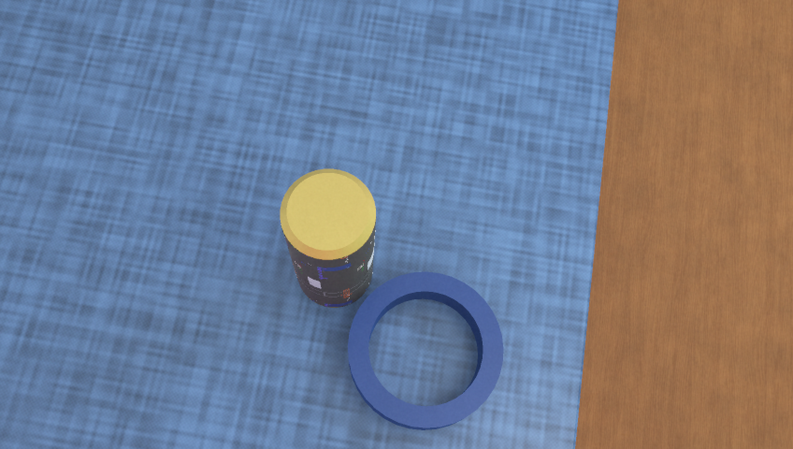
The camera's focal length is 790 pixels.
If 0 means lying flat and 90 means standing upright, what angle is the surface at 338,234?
0 degrees
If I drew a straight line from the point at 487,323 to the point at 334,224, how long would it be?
0.15 meters
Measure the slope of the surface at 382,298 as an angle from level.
0 degrees
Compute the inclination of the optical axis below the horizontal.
72 degrees
